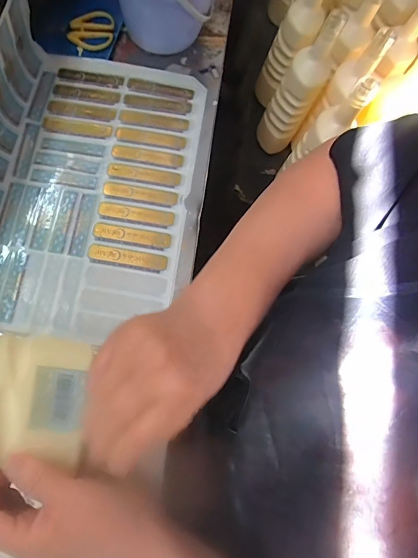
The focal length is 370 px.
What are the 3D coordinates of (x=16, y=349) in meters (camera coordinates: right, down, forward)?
(-0.152, 0.056, 0.266)

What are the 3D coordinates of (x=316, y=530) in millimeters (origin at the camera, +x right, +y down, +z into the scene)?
(62, 153, 231)

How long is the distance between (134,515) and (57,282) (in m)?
0.261

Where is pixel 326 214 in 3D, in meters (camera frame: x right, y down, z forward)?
(0.092, -0.052, 0.338)

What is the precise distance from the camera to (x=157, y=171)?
48.5 cm

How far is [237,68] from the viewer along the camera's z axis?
1279 mm

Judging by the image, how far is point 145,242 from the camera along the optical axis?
45.0cm

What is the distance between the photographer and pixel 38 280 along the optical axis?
0.406m

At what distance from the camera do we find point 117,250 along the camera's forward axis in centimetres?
43.9

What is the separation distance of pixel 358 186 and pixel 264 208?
2.84 inches

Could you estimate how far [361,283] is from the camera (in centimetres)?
27.4

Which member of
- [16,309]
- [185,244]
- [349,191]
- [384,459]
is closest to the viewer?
[384,459]

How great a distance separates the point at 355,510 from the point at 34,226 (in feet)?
1.333

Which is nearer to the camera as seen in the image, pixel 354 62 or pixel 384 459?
pixel 384 459

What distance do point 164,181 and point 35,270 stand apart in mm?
196

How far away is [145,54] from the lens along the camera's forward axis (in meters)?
0.559

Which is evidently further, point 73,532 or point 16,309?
point 16,309

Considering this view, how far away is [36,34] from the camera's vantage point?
50.0 cm

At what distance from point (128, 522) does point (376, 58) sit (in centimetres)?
71.8

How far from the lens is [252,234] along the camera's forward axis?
1.082ft

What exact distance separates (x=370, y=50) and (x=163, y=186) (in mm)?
419

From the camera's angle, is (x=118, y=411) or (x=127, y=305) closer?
(x=118, y=411)

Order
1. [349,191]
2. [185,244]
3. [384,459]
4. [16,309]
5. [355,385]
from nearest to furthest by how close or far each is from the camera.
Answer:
[384,459], [355,385], [349,191], [16,309], [185,244]
